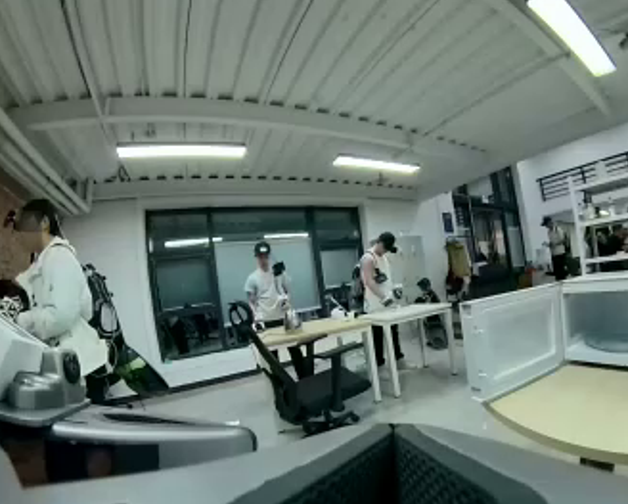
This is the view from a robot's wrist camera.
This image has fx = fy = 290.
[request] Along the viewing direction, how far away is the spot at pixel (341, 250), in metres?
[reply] around 5.120 m
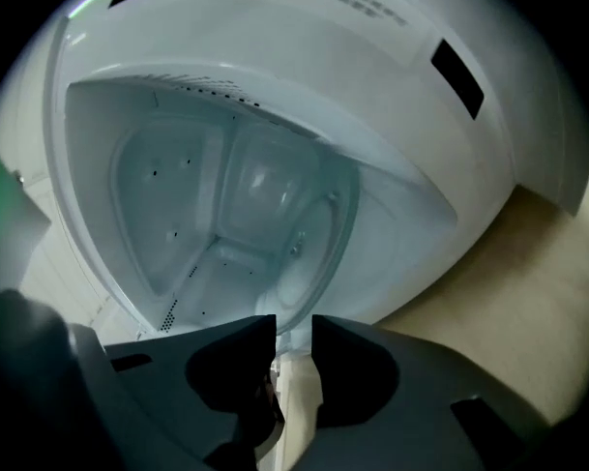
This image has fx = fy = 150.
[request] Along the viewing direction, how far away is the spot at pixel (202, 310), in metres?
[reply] around 0.214 m
